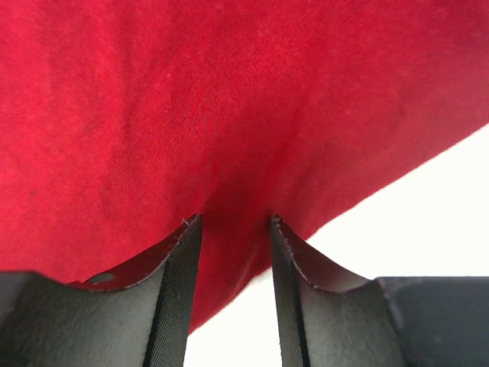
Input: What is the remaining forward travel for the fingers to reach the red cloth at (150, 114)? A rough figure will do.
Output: 3cm
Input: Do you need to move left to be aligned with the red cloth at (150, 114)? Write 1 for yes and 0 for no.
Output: 1
